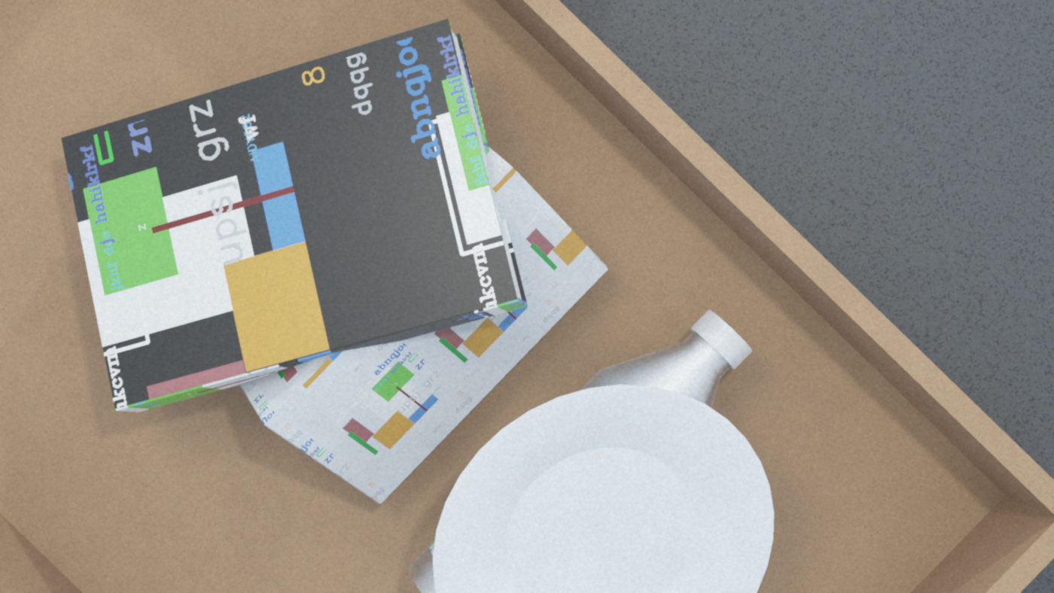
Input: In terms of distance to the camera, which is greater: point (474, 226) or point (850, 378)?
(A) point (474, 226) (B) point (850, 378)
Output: B
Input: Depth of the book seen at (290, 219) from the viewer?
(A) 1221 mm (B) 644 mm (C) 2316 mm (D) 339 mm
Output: B
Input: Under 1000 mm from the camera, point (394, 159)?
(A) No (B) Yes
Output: B
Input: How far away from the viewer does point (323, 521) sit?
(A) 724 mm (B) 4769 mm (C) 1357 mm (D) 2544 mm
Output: A
